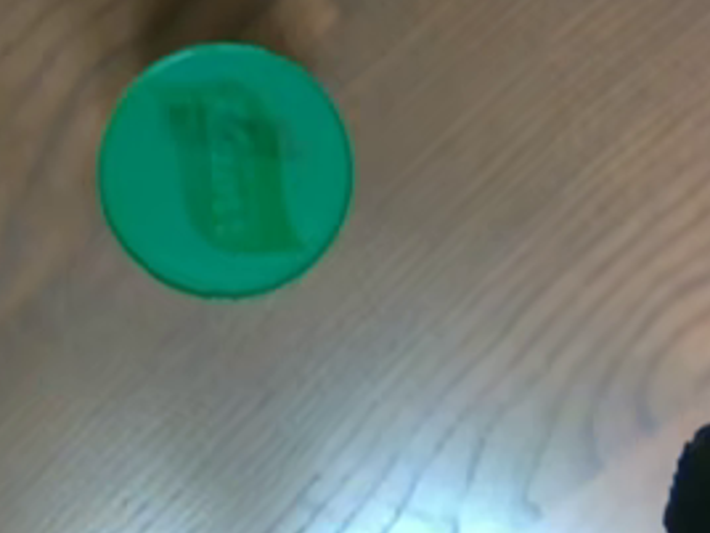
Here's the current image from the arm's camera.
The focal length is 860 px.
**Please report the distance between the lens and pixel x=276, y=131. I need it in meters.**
About 0.214 meters from the camera.

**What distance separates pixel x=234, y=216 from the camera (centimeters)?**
It's roughly 21.7 centimeters from the lens.

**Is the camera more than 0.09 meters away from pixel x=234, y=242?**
yes

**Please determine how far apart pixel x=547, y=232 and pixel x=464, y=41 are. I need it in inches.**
roughly 2.8 inches

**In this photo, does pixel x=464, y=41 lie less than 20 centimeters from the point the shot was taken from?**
no

